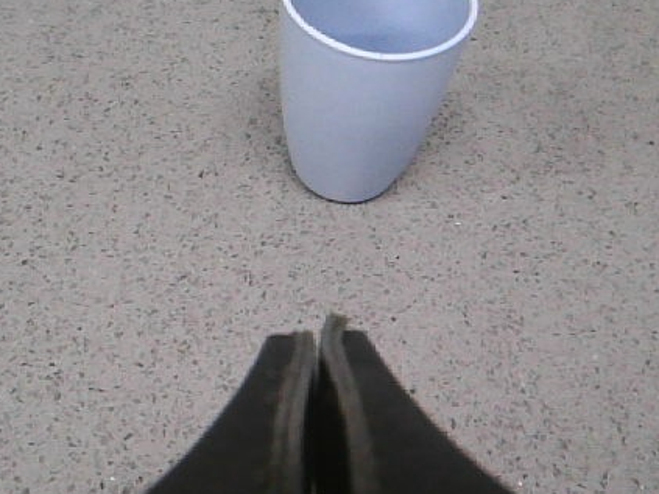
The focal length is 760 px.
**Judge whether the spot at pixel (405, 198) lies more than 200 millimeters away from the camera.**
yes

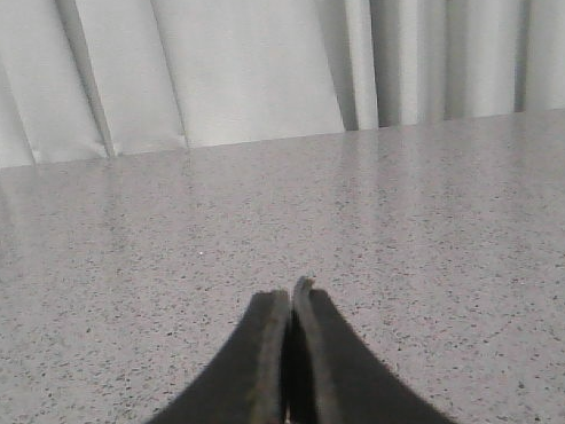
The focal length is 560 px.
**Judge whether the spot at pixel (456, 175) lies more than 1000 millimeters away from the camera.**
no

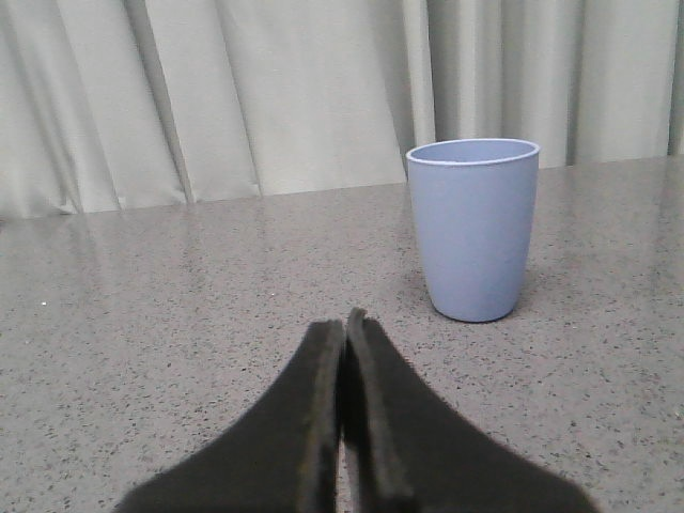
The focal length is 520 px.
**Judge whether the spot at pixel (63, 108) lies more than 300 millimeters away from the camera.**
yes

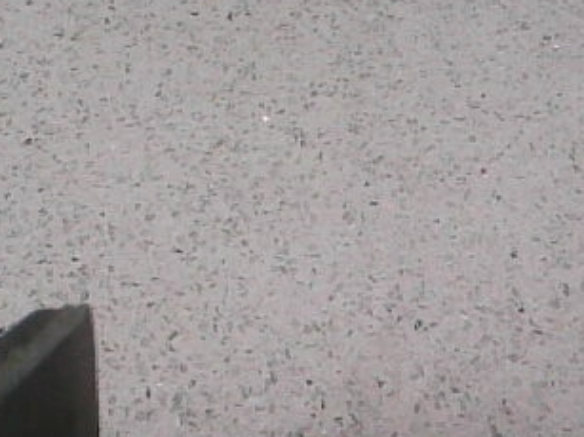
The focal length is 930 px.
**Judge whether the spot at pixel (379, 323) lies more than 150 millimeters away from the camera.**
yes

